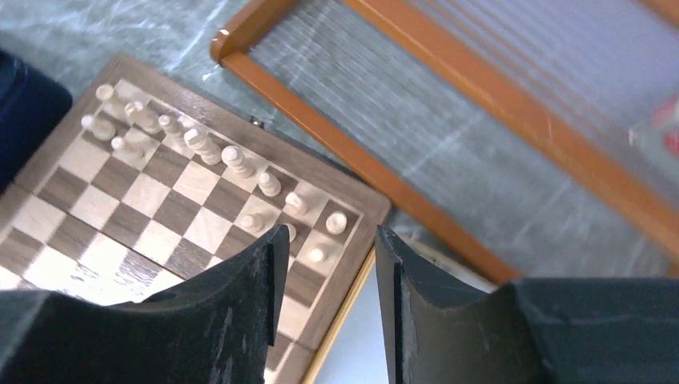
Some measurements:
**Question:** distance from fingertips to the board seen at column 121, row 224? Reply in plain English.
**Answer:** About 0.230 metres.

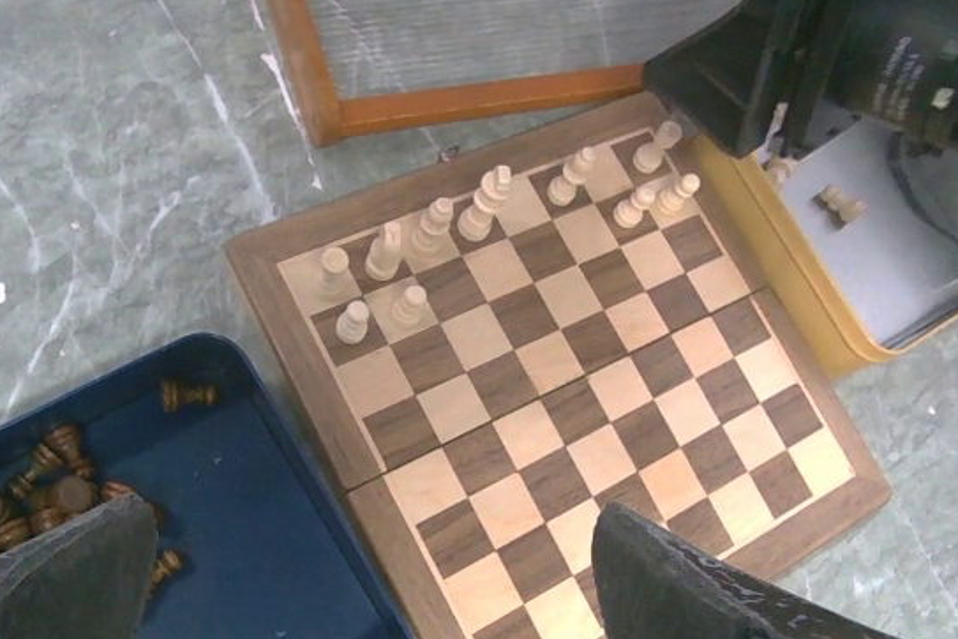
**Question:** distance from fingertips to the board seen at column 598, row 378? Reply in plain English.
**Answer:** About 0.294 metres.

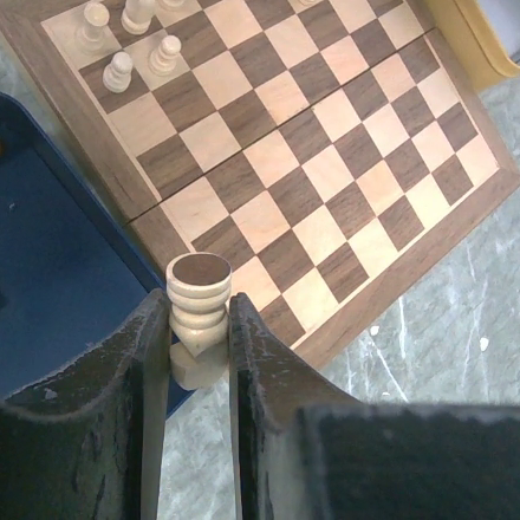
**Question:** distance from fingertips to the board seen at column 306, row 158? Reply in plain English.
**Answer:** About 0.212 metres.

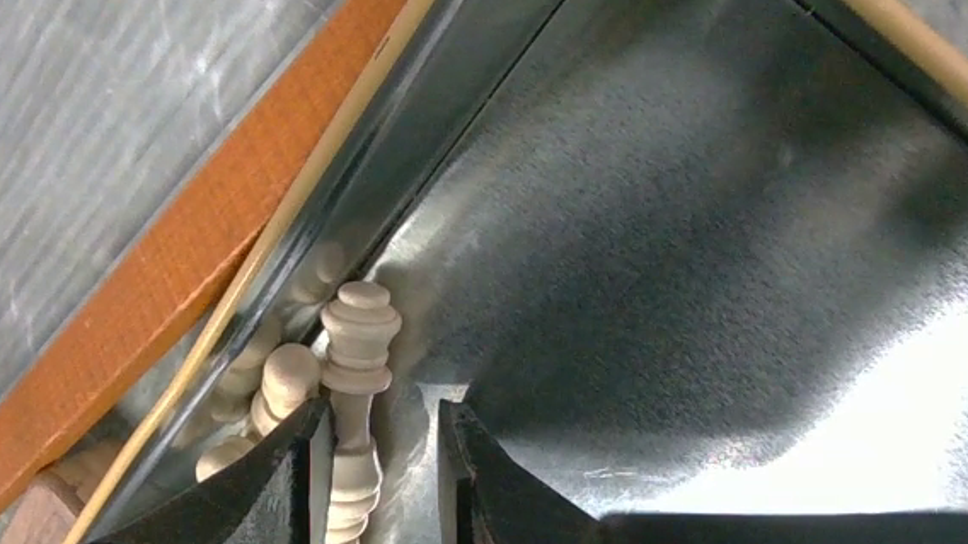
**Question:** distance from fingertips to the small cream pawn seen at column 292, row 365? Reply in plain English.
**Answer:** About 0.024 metres.

